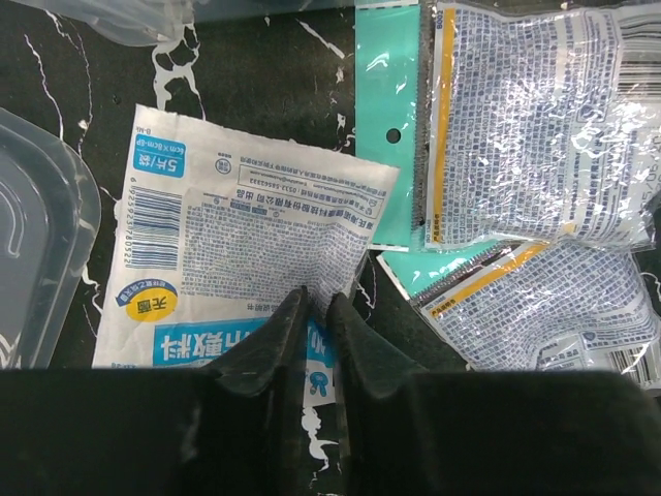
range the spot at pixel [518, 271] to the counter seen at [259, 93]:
4 in
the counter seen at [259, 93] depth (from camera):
5 in
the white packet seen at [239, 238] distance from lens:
6 in
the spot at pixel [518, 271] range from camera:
5 in
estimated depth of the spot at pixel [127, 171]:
5 in
